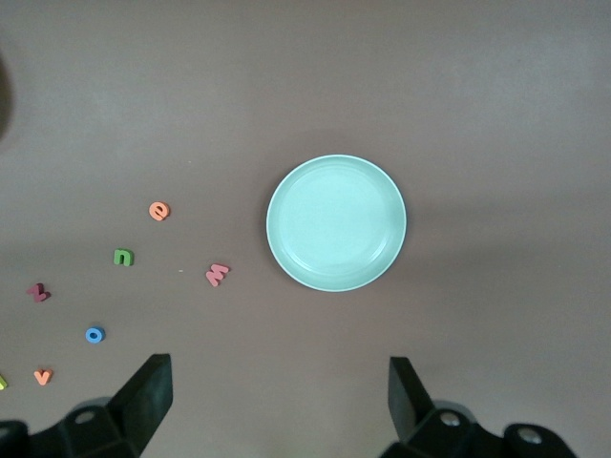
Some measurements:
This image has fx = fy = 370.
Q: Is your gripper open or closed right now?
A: It's open.
Q: What's the range from the camera to the green plate @ (x=336, y=222)? I need it in metres. Format: JSON
A: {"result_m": 0.543}
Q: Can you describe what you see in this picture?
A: I see a round turquoise plate on a plain grey-brown surface, with several small colourful letter shapes scattered to its left and my two dark gripper fingers at the bottom.
Q: Is the width of the green plate @ (x=336, y=222) above 0.4 metres? Format: JSON
A: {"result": false}
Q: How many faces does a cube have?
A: A cube has six faces.
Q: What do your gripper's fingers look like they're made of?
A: They look like black plastic with metal screws or bolts.
